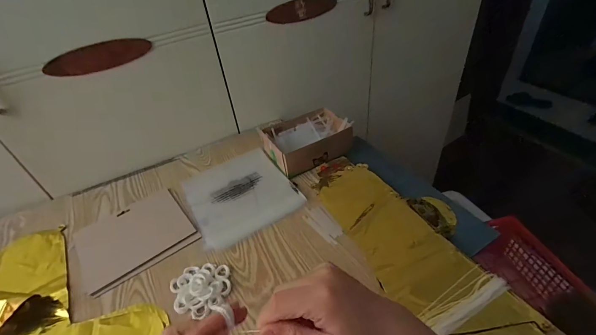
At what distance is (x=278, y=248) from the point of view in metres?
0.55

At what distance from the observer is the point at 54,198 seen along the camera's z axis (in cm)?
70.0

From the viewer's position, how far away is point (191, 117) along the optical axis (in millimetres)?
764

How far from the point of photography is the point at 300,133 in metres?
0.74

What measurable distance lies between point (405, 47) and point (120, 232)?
908 millimetres

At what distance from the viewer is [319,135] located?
723 mm

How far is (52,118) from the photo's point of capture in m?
0.64

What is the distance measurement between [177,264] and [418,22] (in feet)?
2.88

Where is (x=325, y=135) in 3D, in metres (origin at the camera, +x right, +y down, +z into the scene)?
(0.065, -0.077, 0.718)

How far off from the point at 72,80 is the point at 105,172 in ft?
0.73

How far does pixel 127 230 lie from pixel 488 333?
64.0 centimetres

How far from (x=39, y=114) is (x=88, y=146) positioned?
0.11 meters

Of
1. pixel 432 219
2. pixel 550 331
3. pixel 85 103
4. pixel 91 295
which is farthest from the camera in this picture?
pixel 85 103

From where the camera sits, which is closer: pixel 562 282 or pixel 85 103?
pixel 85 103

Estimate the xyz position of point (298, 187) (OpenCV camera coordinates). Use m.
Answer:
(0.000, 0.045, 0.660)

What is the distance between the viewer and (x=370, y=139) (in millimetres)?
1146

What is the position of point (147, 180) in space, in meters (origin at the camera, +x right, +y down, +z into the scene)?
(-0.367, 0.032, 0.731)

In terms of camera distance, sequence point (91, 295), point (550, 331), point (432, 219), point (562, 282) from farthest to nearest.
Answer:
point (562, 282) > point (432, 219) > point (91, 295) > point (550, 331)

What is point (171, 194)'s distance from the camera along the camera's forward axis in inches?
26.74

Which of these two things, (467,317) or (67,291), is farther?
(67,291)

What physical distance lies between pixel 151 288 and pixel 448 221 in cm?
54.8

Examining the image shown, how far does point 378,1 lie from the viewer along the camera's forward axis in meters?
0.88

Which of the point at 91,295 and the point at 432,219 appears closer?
the point at 91,295
